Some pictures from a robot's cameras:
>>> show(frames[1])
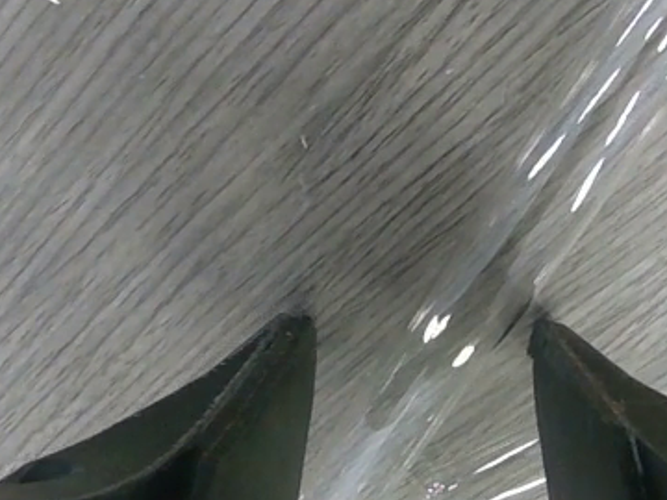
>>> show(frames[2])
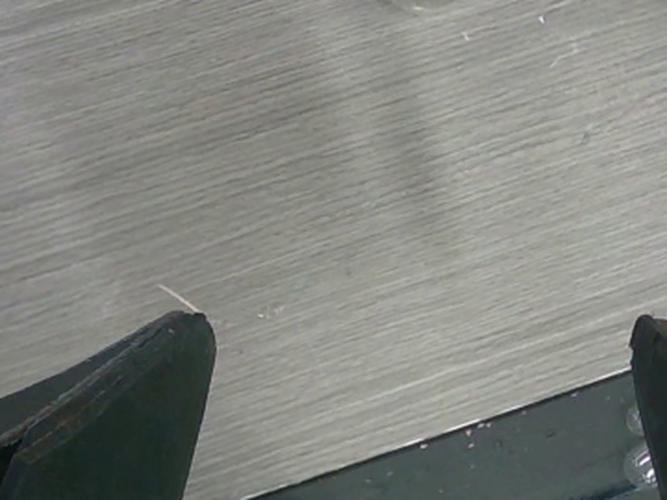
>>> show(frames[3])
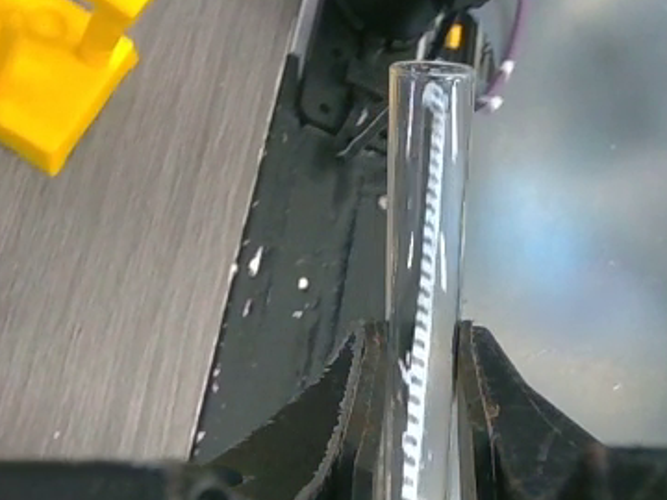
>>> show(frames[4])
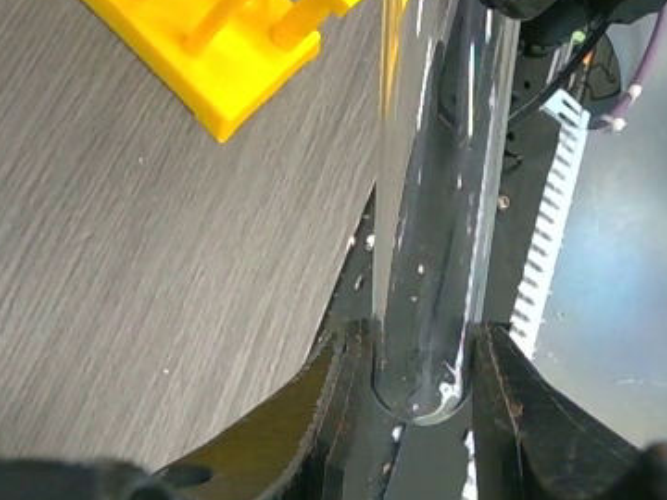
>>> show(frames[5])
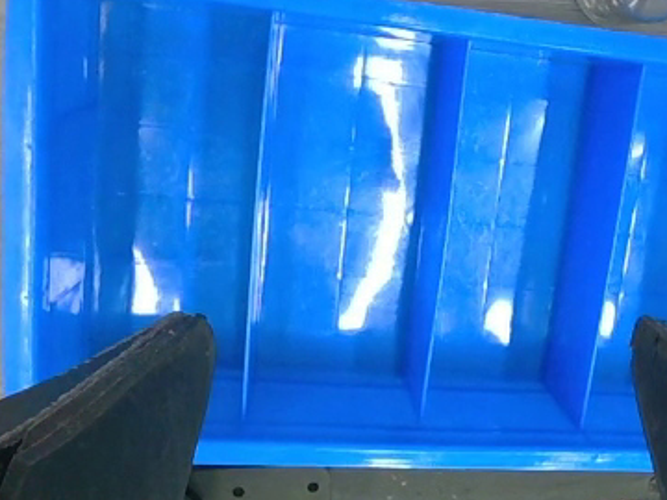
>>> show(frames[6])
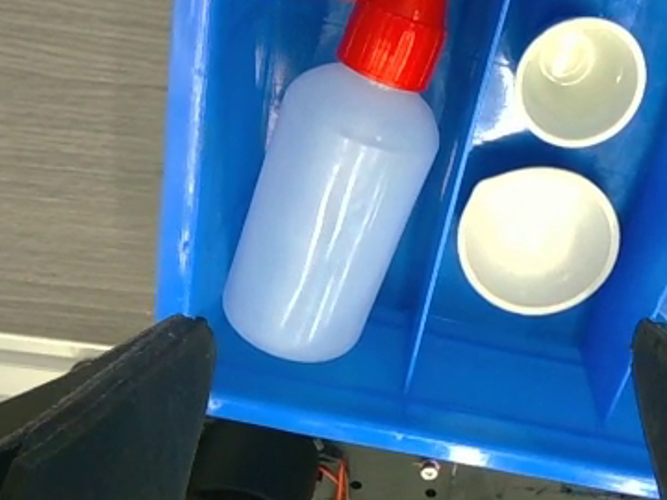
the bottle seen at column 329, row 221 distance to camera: 26 cm
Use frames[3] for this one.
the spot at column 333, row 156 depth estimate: 43 cm
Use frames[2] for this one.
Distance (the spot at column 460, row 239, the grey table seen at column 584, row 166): 7 cm
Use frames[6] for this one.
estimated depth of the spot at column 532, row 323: 33 cm
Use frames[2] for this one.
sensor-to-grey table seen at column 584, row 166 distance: 32 cm
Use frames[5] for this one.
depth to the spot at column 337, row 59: 36 cm
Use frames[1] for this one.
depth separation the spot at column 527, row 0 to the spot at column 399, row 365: 4 cm
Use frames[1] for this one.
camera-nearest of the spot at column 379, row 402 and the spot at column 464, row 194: the spot at column 464, row 194
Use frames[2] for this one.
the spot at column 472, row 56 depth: 31 cm
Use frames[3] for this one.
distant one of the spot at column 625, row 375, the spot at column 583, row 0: the spot at column 583, row 0
